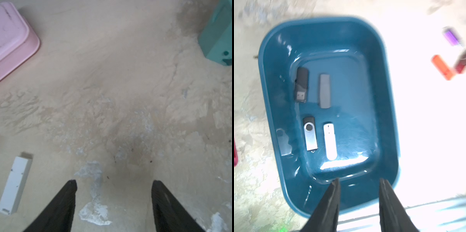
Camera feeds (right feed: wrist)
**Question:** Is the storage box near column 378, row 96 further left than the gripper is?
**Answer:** no

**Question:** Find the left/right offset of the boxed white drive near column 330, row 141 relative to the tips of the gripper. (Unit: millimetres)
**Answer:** Roughly 53 mm to the left for the boxed white drive near column 330, row 141.

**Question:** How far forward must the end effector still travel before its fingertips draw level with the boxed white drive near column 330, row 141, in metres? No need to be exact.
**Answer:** I'd say 0.11 m.

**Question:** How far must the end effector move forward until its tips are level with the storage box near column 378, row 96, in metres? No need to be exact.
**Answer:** The storage box near column 378, row 96: 0.15 m.

